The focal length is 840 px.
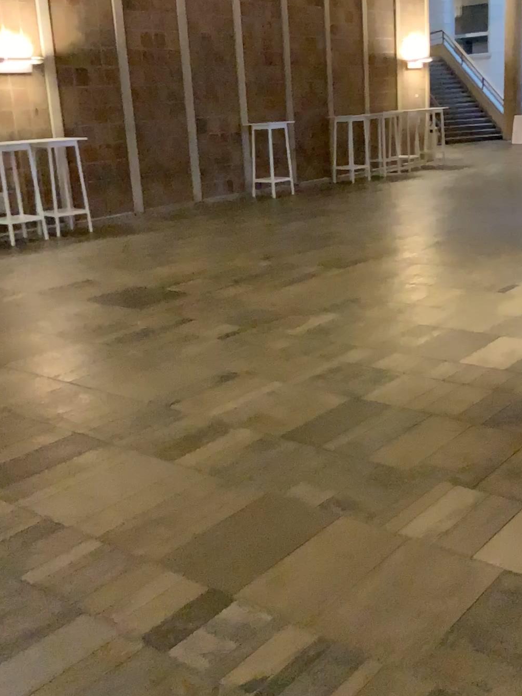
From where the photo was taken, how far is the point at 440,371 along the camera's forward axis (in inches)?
180

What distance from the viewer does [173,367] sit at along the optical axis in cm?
489

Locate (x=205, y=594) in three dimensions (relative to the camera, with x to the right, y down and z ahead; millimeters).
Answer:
(-173, 772, 2672)

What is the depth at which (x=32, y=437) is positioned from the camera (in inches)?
159

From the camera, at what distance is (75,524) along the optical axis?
3.19m

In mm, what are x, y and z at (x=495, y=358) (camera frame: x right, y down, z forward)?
(1326, 65, 4683)

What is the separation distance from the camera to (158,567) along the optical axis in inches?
112

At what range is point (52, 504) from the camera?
3360mm

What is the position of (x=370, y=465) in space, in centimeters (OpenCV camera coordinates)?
(46, 49, 350)

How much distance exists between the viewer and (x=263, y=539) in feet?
9.76

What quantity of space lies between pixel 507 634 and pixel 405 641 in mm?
288

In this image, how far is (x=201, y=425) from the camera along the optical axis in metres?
4.03

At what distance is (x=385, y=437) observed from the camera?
3.76 metres
